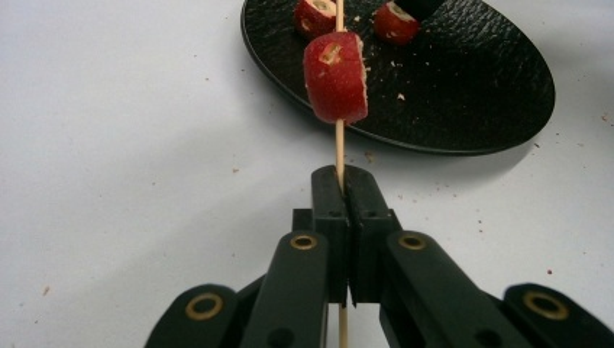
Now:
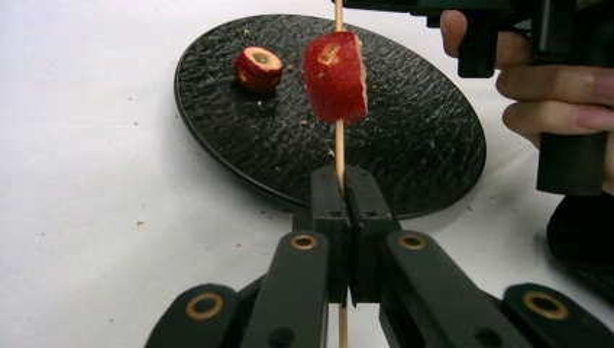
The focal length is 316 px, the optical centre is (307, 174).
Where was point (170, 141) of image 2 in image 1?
[243, 94]
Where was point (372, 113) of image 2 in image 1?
[430, 58]
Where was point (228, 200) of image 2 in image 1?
[309, 146]
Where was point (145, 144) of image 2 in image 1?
[221, 98]
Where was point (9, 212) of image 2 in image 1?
[119, 164]
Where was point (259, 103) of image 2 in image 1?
hidden
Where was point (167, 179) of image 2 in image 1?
[249, 129]
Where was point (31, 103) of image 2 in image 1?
[107, 65]
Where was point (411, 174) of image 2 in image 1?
[481, 113]
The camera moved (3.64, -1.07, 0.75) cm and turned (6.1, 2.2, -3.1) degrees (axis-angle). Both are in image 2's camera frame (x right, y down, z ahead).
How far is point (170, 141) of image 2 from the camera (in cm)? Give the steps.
In image 1: (243, 94)
Lens distortion: small
Corrected for the turn = (243, 94) rotated by (-6.1, -2.2, 3.1) degrees = (235, 125)
Parallax in x = 235 - 170 = 65 px
Pixels from centre = 235 - 307 = -72 px
Depth = (focal length * move right - pixels from centre * move ahead) / parallax = (316 * 3.64 - (-72) * 0.75) / 65 = (1150.24 - (-54)) / 65 = 1204.24 / 65 = 18.5 cm
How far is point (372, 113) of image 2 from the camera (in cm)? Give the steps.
In image 1: (430, 58)
Lens distortion: small
Corrected for the turn = (430, 58) rotated by (-6.1, -2.2, 3.1) degrees = (418, 102)
Parallax in x = 418 - 372 = 46 px
Pixels from centre = 418 - 307 = 111 px
Depth = (focal length * move right - pixels from centre * move ahead) / parallax = (316 * 3.64 - 111 * 0.75) / 46 = (1150.24 - 83.25) / 46 = 1066.99 / 46 = 23.2 cm
